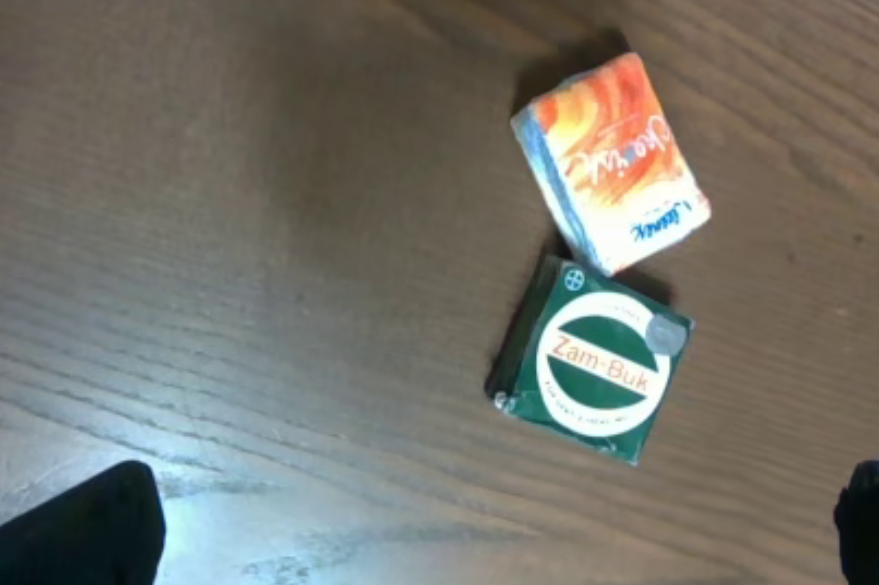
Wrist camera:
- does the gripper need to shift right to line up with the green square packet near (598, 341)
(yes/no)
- yes
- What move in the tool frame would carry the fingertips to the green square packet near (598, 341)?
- right by 4.0 cm, down by 7.7 cm, forward by 15.7 cm
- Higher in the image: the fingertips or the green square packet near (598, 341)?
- the green square packet near (598, 341)
